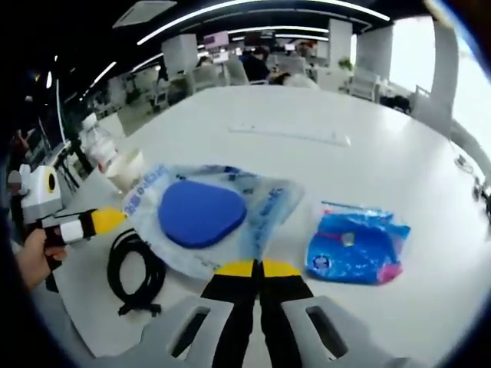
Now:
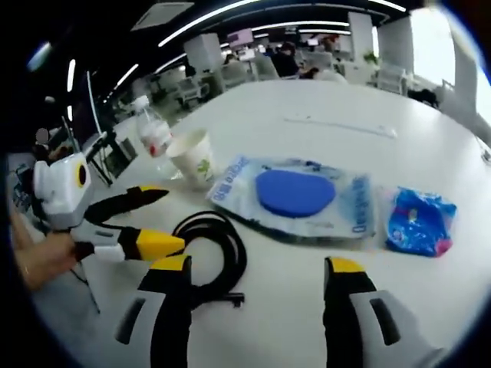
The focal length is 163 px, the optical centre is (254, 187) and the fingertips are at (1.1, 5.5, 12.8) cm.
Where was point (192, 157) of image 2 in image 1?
[125, 177]
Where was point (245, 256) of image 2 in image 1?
[164, 272]
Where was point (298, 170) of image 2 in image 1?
[211, 180]
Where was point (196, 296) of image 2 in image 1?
[126, 302]
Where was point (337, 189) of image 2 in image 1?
[248, 208]
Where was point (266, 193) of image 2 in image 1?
[166, 212]
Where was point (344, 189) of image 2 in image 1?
[255, 208]
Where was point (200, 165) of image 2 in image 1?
[132, 184]
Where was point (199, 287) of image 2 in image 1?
[128, 295]
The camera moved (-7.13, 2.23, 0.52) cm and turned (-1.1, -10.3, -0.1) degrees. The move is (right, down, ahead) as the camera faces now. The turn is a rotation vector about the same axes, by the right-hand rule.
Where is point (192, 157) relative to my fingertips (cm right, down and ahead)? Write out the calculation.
In image 1: (125, 177)
Lens distortion: too large to triangulate
Estimated depth ≈ 20.7 cm
Right of the camera ≈ -8.4 cm
Down from the camera ≈ -4.1 cm
Offset = (right, down, depth) - fingertips = (-8.4, -4.1, 20.7) - (1.1, 5.5, 12.8) = (-9.5, -9.6, 7.9) cm
Between the fingers? no
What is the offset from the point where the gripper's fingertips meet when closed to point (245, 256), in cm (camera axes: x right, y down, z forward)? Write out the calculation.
In image 1: (164, 272)
Lens distortion: too large to triangulate
Estimated depth ≈ 16.4 cm
Right of the camera ≈ -0.9 cm
Down from the camera ≈ 7.5 cm
Offset = (right, down, depth) - fingertips = (-0.9, 7.5, 16.4) - (1.1, 5.5, 12.8) = (-2.0, 2.0, 3.6) cm
Between the fingers? no
